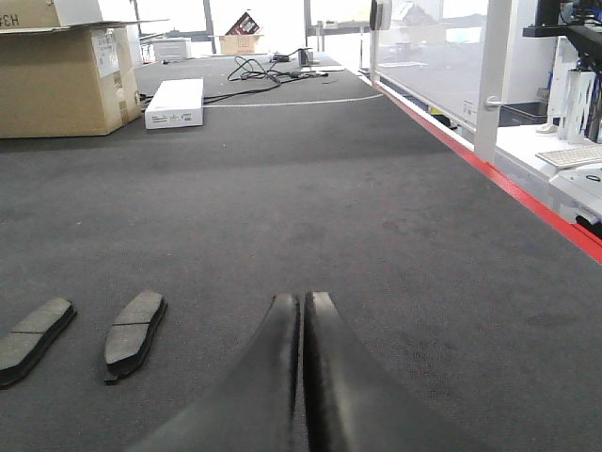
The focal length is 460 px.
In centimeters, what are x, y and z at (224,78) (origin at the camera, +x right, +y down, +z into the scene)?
(-36.1, -62.9, 221.7)

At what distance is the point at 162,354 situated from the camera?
1.302ft

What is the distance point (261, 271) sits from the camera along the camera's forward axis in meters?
0.514

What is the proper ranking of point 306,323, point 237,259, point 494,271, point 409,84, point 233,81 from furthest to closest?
point 233,81, point 409,84, point 237,259, point 494,271, point 306,323

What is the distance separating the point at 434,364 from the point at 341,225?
0.266 m

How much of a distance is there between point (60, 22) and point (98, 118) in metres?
0.225

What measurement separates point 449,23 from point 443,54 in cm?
7.5

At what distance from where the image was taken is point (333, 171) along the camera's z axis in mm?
823

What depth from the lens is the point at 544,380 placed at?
1.154 feet

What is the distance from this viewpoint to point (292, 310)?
113 mm

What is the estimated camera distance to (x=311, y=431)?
0.089m

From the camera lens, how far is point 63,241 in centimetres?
60.9

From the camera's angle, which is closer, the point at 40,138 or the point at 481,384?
the point at 481,384

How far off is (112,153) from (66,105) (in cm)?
23.9

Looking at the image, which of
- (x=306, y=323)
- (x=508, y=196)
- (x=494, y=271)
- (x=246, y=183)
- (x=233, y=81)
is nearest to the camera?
(x=306, y=323)

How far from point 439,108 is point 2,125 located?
1.077 m

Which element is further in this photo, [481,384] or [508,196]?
[508,196]

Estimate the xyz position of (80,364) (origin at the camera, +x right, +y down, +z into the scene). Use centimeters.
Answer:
(-18.4, 12.9, 39.1)

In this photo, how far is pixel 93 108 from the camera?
3.707 feet

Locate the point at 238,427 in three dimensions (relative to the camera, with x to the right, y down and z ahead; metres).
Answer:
(-0.009, 0.032, 0.068)

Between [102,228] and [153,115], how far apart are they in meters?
0.628

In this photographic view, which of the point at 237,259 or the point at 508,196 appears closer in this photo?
the point at 237,259

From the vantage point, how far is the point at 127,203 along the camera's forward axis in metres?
0.721
